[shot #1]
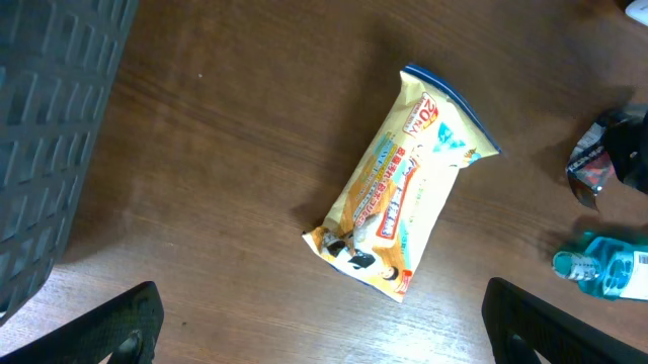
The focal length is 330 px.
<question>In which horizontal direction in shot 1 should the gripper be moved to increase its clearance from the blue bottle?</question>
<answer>left</answer>
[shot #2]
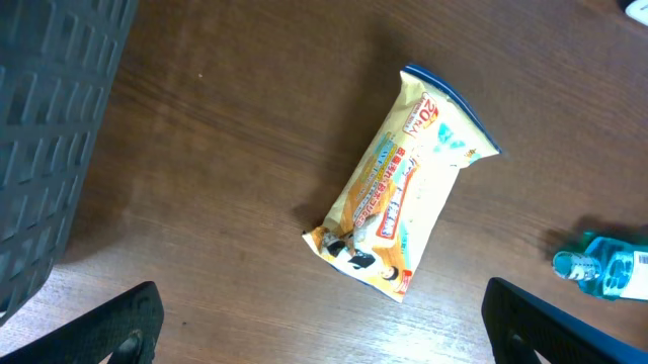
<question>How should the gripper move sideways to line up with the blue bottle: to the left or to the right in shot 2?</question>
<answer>right</answer>
